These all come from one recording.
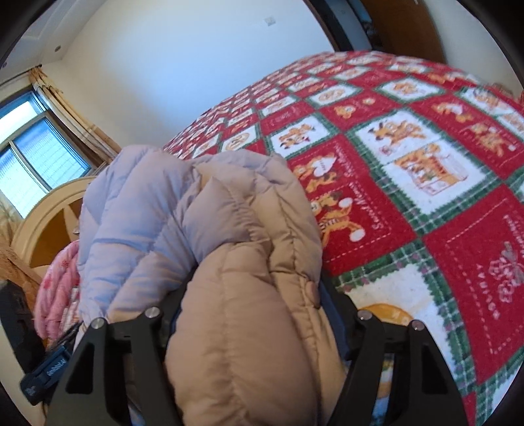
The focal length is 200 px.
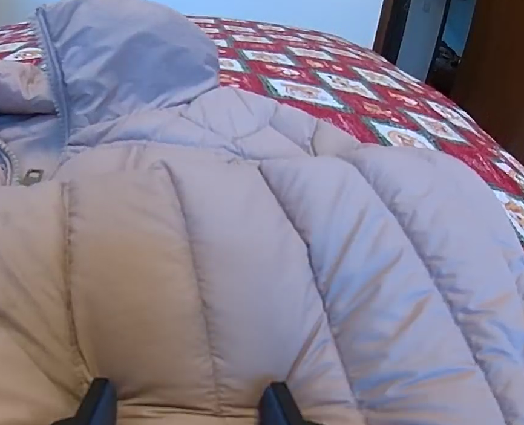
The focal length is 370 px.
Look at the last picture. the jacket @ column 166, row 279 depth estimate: 11 centimeters
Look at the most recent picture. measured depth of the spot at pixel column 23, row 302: 10 centimeters
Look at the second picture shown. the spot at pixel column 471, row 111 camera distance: 225 centimeters
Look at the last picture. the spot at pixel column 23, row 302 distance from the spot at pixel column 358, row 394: 11 centimeters
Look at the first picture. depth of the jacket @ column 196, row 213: 10 centimeters
